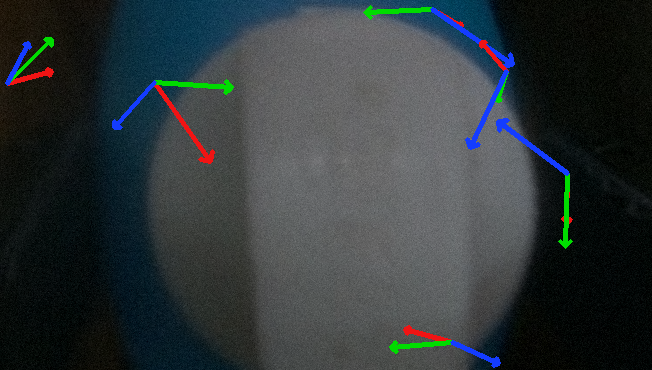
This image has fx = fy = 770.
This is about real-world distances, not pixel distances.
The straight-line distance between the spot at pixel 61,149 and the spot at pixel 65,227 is 9 millimeters.
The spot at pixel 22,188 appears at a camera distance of 76 millimeters.
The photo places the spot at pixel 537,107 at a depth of 143 millimeters.
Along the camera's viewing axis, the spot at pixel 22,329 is 70 millimeters out.
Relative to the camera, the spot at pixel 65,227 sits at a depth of 80 millimeters.
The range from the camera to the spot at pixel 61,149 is 84 millimeters.
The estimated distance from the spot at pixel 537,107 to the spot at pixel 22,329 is 102 millimeters.
